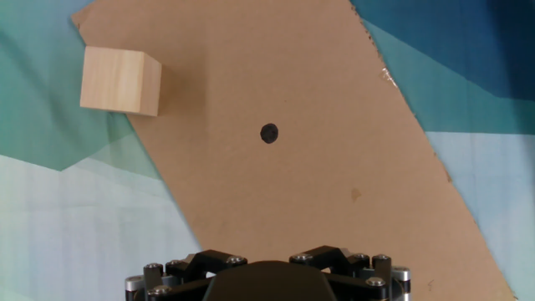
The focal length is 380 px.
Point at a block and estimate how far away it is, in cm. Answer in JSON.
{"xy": [121, 71], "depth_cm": 36.9}
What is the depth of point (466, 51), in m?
0.436
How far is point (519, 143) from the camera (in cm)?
43.9
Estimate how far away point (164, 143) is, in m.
0.430
